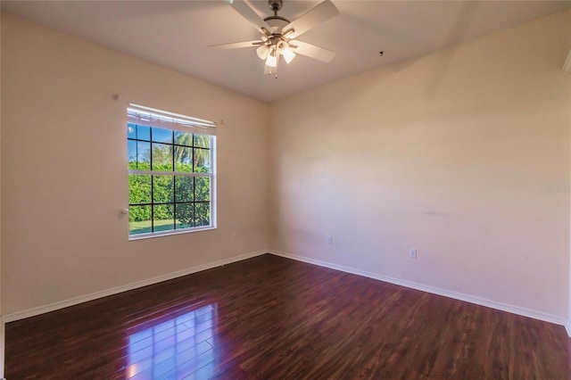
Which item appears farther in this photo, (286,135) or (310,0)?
(286,135)

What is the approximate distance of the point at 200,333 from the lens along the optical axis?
2.29 metres

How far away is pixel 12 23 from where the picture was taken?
2.42m

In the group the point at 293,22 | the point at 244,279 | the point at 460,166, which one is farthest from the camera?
the point at 244,279

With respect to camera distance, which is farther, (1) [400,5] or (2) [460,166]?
(2) [460,166]

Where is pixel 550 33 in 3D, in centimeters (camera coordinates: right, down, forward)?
(243, -143, 246)

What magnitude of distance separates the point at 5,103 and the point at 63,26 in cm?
90

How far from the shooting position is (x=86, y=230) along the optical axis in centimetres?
287

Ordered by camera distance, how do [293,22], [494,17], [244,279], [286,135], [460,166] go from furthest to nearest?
1. [286,135]
2. [244,279]
3. [460,166]
4. [494,17]
5. [293,22]

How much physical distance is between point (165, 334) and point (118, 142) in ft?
7.03

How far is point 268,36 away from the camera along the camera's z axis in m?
2.33

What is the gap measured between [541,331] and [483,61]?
2.59 m

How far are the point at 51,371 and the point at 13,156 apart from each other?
188 cm

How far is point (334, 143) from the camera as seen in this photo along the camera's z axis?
4.01 meters

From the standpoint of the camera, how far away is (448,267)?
3047mm

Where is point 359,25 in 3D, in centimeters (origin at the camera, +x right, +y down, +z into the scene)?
(70, -156, 256)

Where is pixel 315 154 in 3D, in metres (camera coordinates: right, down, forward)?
(0.47, -0.55, 4.24)

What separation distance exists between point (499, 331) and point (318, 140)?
3.03 m

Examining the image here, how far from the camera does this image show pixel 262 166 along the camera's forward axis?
4844mm

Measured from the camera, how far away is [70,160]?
2.76 m

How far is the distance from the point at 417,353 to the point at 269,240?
3.21 metres

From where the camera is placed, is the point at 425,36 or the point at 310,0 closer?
the point at 310,0

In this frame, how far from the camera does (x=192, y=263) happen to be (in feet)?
12.6
